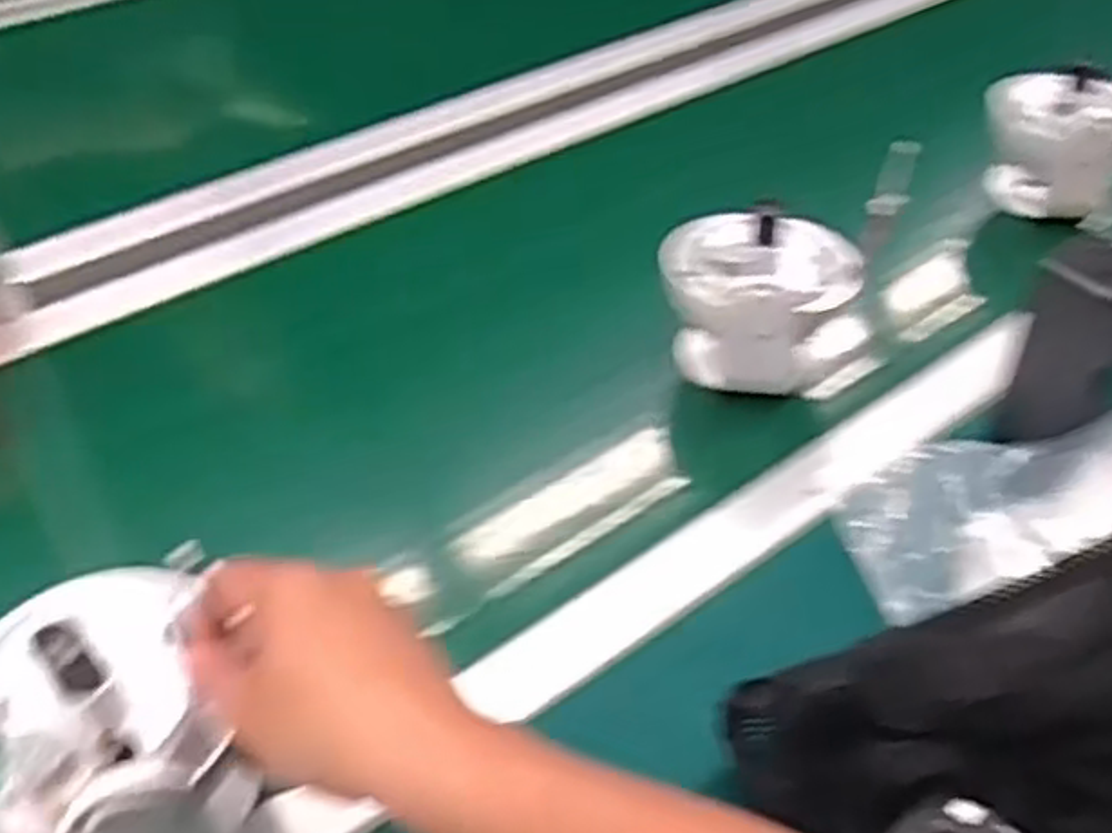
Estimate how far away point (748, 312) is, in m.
0.69
